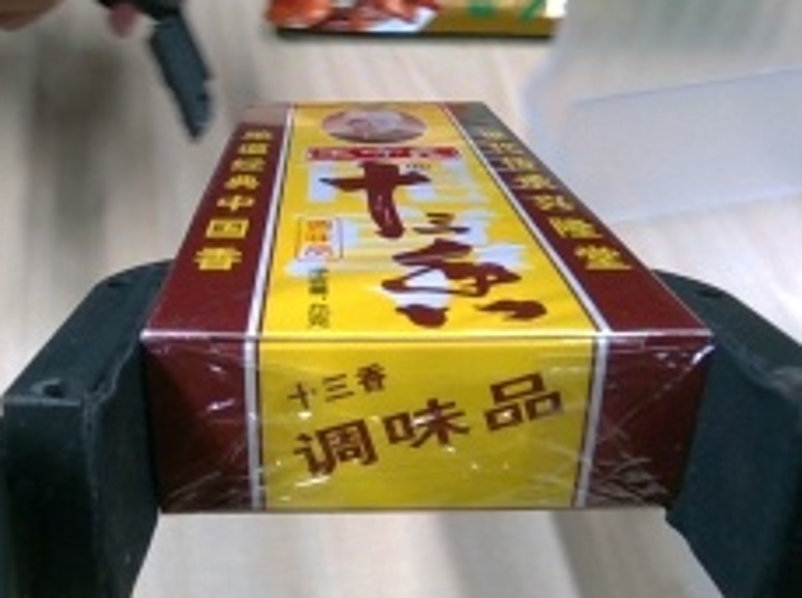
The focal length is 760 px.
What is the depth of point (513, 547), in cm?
21.4
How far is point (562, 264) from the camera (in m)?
0.092
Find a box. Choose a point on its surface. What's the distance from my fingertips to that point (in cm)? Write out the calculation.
Where the fingertips would meet: pixel (388, 303), depth ~ 11.2 cm
Box: pixel (425, 351), depth ~ 7.7 cm
Ahead = object depth - fingertip depth = 7.7 - 11.2 = -3.5 cm
Right of the fingertips ~ 0.1 cm
Down from the fingertips ~ 0.3 cm
Total distance = sqrt(ahead**2 + right**2 + down**2) = sqrt((-3.5)**2 + 0.1**2 + 0.3**2) = 3.5 cm
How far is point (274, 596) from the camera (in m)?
0.209
